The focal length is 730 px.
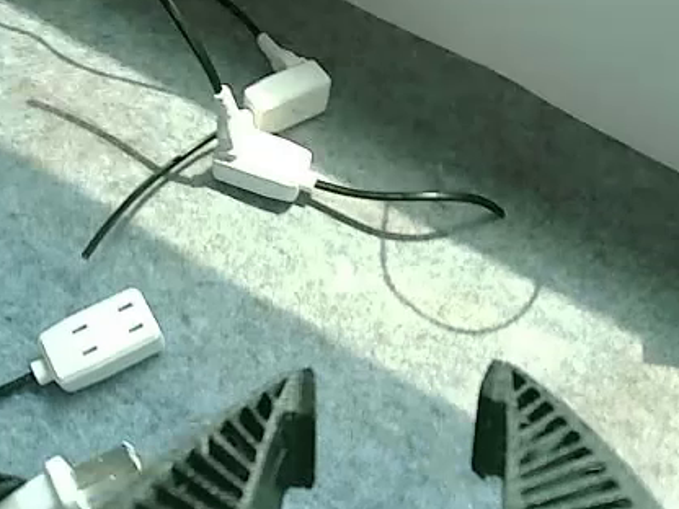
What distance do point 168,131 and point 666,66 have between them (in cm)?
28.2

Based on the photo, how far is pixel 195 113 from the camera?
0.41 metres

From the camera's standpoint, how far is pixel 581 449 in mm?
100

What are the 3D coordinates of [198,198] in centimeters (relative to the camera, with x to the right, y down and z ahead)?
(-7.4, -3.0, 39.0)

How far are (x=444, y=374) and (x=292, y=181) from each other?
12.8 cm

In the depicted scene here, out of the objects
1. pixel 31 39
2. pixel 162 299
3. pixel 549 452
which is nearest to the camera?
pixel 549 452

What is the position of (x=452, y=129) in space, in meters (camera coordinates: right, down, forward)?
(0.068, -0.075, 0.439)

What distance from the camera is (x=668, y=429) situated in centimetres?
37.8

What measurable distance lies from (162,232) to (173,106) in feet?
0.26

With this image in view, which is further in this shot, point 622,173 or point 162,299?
point 622,173

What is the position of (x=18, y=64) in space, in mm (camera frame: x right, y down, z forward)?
(-174, -103, 407)

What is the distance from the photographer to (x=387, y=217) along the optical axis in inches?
15.91

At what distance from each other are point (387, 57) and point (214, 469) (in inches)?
15.40

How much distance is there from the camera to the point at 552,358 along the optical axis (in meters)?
0.39

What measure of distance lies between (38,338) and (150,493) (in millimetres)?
274

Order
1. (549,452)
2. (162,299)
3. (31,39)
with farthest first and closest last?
(31,39)
(162,299)
(549,452)

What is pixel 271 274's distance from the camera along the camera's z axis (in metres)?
0.38

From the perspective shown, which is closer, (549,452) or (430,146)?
(549,452)

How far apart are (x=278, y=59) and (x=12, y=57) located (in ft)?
0.47

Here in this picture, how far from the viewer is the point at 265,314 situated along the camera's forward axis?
367mm

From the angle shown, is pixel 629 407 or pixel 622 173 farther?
pixel 622 173

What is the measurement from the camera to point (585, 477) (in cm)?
9.5

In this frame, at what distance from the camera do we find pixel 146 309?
336 mm
